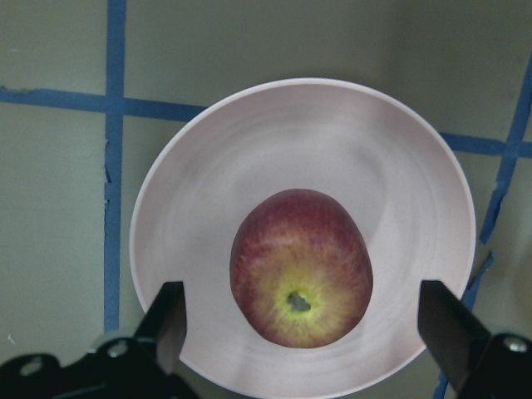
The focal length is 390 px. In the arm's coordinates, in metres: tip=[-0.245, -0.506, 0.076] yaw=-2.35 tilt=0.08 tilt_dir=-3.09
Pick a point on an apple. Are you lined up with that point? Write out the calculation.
Apple: pixel (302, 274)
Where the gripper would land: (297, 275)
Gap right in the picture: about 0.002 m
Gap up in the picture: about 0.001 m
Picture right, in the arm's axes = (cos(yaw), sin(yaw)) = (cos(-2.35), sin(-2.35)) = (-0.703, -0.711)
Picture up, in the arm's axes = (-sin(yaw), cos(yaw)) = (0.711, -0.703)
Move = gap right * picture right + gap up * picture up = 0.002 * (-0.703, -0.711) + 0.001 * (0.711, -0.703) = (-0.001, -0.002) m
New position = tip + move = (-0.245, -0.506) + (-0.001, -0.002) = (-0.246, -0.508) m
Distance to move = sqrt((-0.001)^2 + (-0.002)^2) = 0.002 m
Lined up (within 0.02 m)? 0.002 < 0.02, so yes
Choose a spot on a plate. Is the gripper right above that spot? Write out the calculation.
Plate: pixel (338, 139)
Where the gripper would land: (297, 275)
Gap right in the picture: about 0.029 m
Gap up in the picture: about 0.053 m
Picture right, in the arm's axes = (cos(yaw), sin(yaw)) = (cos(-2.35), sin(-2.35)) = (-0.703, -0.711)
Picture up, in the arm's axes = (-sin(yaw), cos(yaw)) = (0.711, -0.703)
Move = gap right * picture right + gap up * picture up = 0.029 * (-0.703, -0.711) + 0.053 * (0.711, -0.703) = (0.017, -0.058) m
New position = tip + move = (-0.245, -0.506) + (0.017, -0.058) = (-0.228, -0.564) m
Distance to move = sqrt(0.017^2 + (-0.058)^2) = 0.060 m
Lined up (within 0.02 m)? 0.060 >= 0.02, so no
